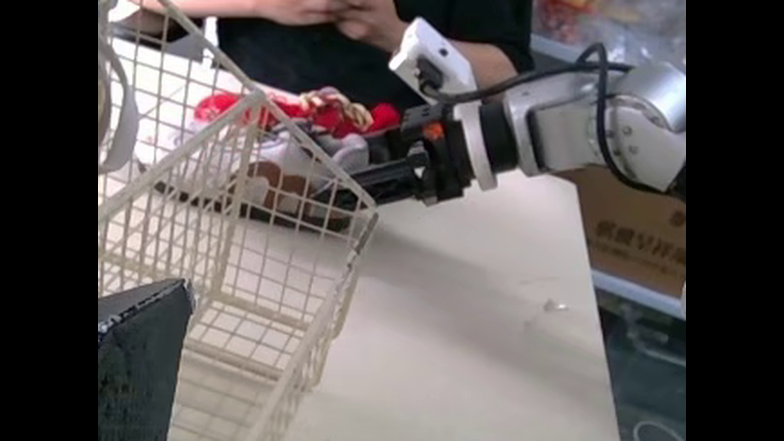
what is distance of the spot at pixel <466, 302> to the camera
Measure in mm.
Depth: 490 mm.
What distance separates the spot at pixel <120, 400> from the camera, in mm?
Roughly 74 mm from the viewpoint.
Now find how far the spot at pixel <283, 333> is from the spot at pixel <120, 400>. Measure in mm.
My estimate is 340 mm.
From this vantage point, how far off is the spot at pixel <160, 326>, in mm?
About 87 mm.
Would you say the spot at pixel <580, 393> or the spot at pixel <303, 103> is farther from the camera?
The spot at pixel <303, 103>, by depth.
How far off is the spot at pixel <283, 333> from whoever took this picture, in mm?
The camera is 409 mm from the spot at pixel <283, 333>.
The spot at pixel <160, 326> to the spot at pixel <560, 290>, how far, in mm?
approx 488 mm
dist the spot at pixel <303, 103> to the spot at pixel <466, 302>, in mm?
Best guess: 205 mm.
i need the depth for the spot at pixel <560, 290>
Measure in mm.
The spot at pixel <560, 290> sits about 547 mm away.
